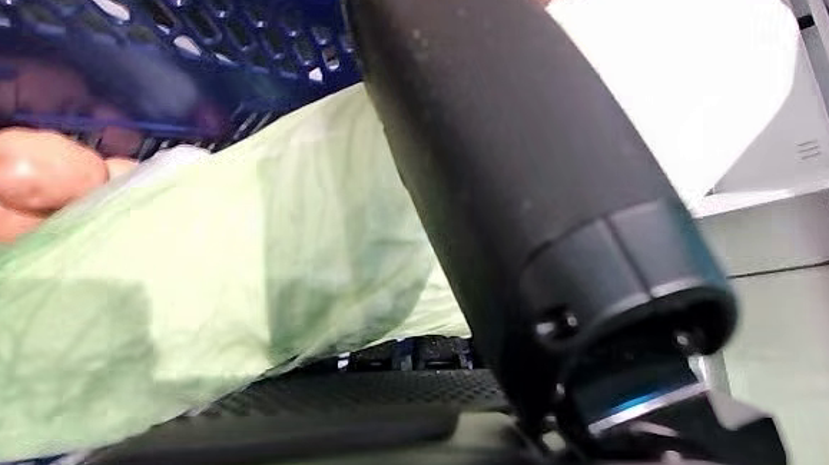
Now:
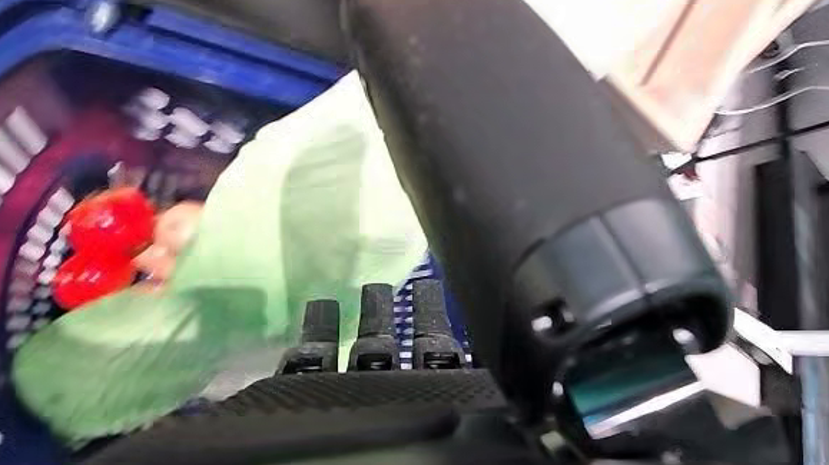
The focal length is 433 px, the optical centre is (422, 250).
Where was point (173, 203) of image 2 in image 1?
out of view
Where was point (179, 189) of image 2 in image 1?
out of view
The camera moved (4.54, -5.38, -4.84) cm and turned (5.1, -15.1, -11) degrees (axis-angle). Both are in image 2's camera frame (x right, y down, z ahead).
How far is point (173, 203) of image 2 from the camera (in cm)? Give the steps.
In image 1: out of view, so can't triangulate
Depth: about 41.3 cm
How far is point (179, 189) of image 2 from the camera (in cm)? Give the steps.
In image 1: out of view, so can't triangulate
Depth: about 39.5 cm
